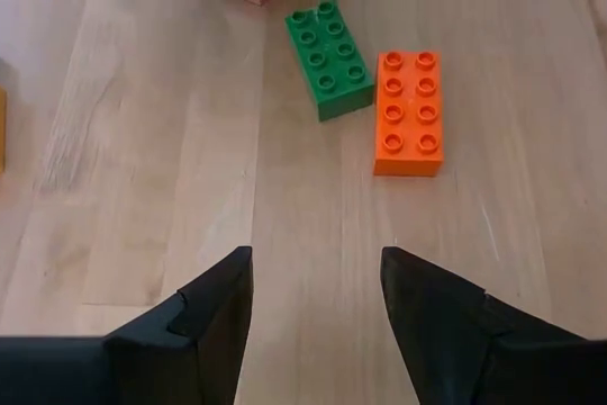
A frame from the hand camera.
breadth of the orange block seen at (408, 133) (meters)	0.030
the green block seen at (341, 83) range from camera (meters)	0.192
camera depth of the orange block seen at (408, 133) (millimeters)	177
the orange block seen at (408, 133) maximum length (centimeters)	6.6
